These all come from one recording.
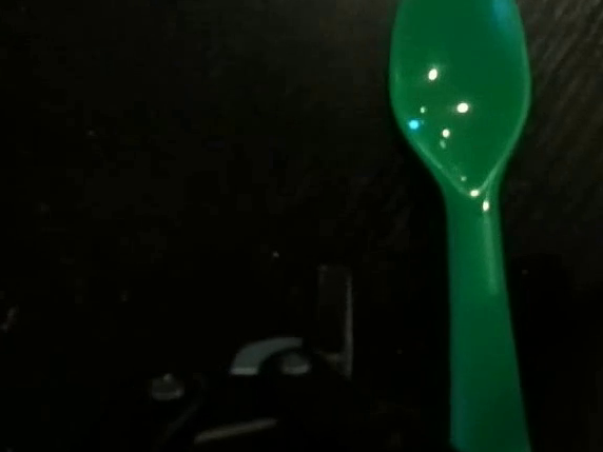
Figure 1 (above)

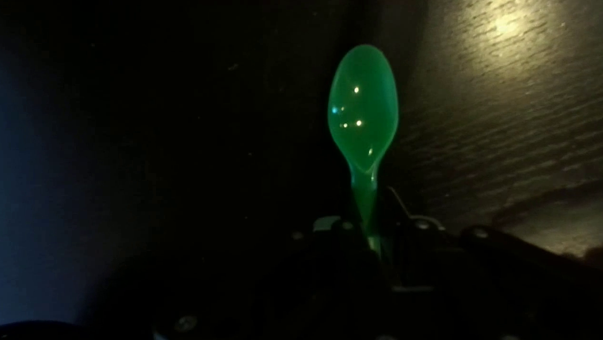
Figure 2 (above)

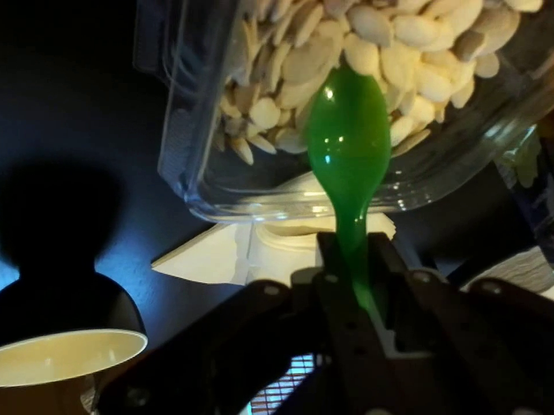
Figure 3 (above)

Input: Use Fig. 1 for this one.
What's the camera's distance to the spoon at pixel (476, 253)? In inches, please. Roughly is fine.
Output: 7 inches
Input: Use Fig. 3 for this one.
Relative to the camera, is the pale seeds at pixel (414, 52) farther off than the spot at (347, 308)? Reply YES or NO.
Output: YES
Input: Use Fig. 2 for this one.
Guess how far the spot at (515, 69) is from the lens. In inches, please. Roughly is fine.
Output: 6 inches
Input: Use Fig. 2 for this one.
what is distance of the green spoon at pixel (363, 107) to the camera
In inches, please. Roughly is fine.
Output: 6 inches
